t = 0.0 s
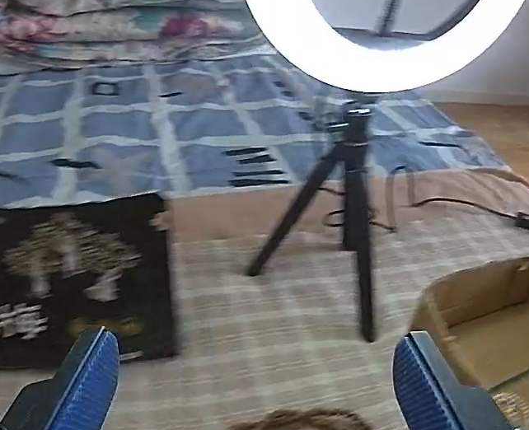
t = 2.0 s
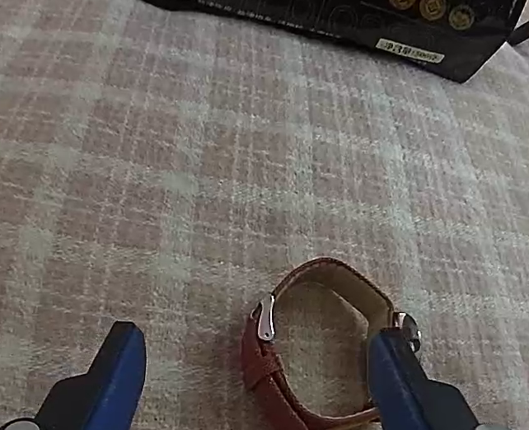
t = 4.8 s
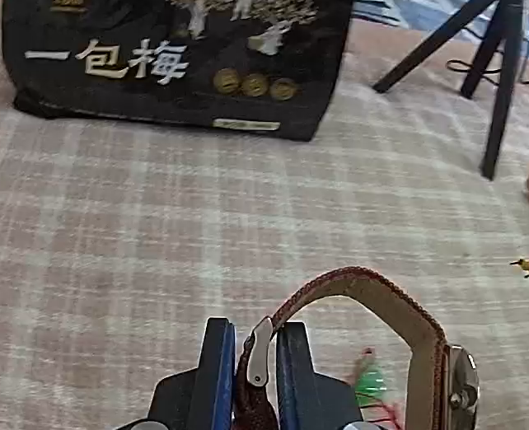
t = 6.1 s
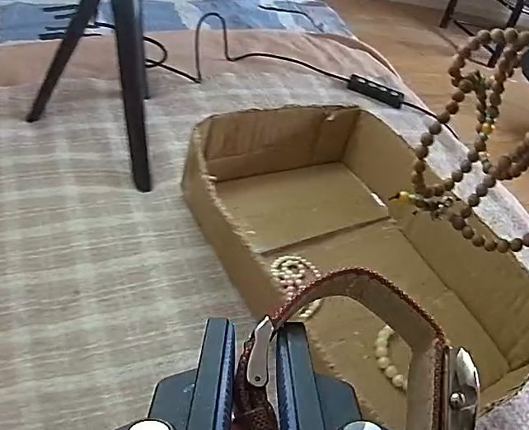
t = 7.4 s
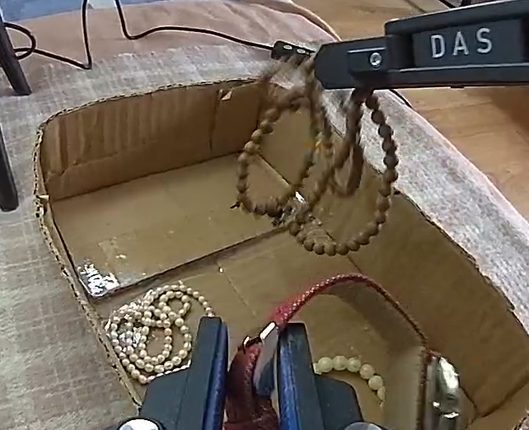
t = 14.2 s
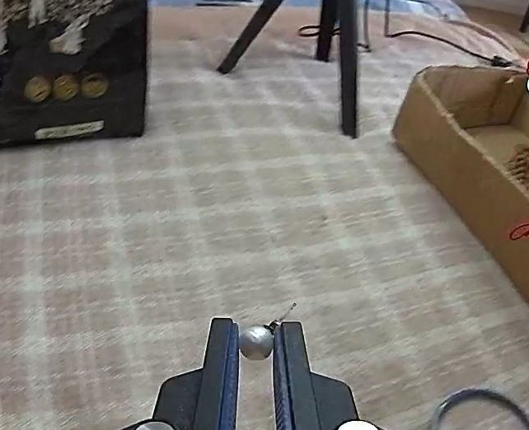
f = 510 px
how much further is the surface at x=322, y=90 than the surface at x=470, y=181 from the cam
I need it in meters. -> 0.130 m
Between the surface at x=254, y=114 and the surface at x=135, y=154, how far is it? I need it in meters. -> 0.112 m
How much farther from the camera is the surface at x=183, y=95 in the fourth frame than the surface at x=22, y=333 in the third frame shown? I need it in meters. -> 0.269 m
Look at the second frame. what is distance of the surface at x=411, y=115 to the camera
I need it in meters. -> 0.274 m
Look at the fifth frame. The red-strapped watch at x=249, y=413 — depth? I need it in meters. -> 0.107 m
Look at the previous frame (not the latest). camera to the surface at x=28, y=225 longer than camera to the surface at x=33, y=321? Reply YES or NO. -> YES
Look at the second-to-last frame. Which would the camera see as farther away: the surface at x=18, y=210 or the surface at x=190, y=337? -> The surface at x=18, y=210
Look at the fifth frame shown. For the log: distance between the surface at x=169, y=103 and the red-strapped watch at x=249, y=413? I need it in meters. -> 0.241 m
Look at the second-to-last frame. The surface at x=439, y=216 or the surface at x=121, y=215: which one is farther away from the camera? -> The surface at x=439, y=216
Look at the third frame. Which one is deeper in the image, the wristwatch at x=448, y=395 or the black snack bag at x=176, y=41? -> The black snack bag
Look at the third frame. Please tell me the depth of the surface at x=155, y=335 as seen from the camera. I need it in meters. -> 0.253 m
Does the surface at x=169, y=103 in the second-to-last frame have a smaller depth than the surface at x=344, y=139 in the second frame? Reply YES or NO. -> NO
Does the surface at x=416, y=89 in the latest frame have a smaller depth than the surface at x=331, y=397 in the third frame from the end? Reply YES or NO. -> NO
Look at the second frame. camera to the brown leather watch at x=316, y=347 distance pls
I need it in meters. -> 0.177 m
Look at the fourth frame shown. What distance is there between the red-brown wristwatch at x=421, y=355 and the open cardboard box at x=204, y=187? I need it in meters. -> 0.221 m
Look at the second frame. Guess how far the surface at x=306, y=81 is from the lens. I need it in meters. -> 0.263 m
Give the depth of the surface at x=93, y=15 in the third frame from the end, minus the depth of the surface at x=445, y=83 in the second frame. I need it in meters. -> 0.053 m
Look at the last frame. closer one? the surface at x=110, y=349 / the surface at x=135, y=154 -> The surface at x=110, y=349
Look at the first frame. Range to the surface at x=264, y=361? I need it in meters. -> 0.415 m
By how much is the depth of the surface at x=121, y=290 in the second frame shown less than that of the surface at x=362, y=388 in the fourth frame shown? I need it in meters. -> 0.133 m
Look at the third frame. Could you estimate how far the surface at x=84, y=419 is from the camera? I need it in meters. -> 0.214 m
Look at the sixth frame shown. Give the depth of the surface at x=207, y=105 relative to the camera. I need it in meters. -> 0.408 m
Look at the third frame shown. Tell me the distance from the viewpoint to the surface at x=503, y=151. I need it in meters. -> 0.455 m
